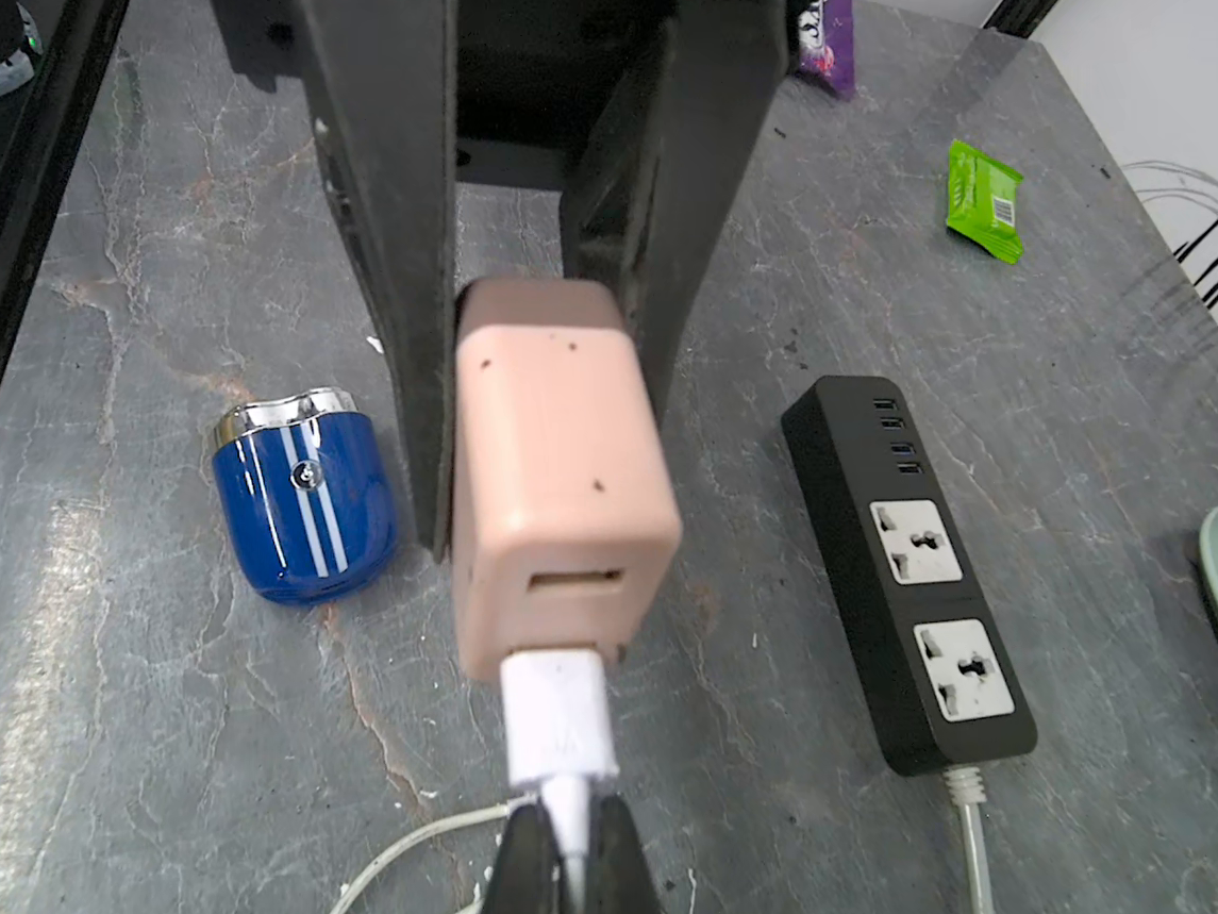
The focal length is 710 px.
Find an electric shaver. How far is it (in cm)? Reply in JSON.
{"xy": [303, 504], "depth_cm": 24.1}
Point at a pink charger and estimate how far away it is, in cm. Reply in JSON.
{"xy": [566, 411], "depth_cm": 9.2}
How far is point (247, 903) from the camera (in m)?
0.212
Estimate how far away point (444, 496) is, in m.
0.108
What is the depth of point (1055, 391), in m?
0.420
